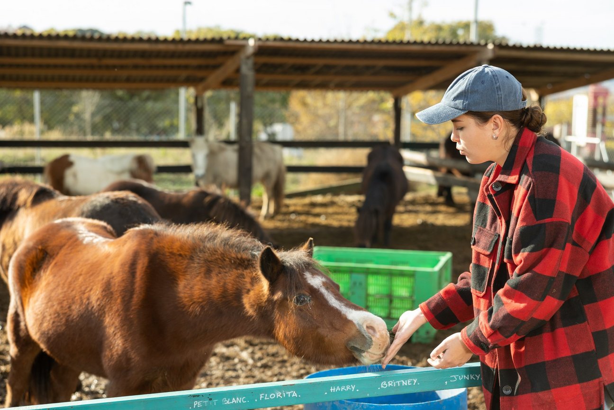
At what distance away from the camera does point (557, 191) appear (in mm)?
1656

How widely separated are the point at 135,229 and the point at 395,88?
35.4 feet

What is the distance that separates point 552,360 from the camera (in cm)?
174

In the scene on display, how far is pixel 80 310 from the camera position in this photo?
2986mm

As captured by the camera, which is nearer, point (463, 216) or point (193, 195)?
point (193, 195)

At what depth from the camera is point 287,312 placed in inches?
101

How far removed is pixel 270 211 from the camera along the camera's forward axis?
12117mm

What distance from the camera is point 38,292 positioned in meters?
3.28

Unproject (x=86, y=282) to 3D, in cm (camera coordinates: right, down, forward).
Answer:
(-119, 42, 302)

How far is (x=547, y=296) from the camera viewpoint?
1.66 metres

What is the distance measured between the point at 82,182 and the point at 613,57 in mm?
9784

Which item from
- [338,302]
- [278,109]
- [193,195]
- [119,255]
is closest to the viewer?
[338,302]

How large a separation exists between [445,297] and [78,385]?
10.5ft

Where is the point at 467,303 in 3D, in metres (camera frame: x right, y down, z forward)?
(0.61, 0.38, 2.14)

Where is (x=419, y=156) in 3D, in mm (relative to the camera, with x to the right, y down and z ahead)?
(2654, -1130, 13180)

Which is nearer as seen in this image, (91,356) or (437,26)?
(91,356)

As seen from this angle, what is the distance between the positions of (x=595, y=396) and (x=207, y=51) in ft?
27.1

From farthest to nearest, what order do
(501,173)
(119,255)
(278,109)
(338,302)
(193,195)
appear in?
(278,109)
(193,195)
(119,255)
(338,302)
(501,173)

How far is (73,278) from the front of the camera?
312 centimetres

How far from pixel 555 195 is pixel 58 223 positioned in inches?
124

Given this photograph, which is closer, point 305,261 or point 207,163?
point 305,261

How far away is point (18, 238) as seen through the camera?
4773 mm

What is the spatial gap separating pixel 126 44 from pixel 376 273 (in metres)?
5.09
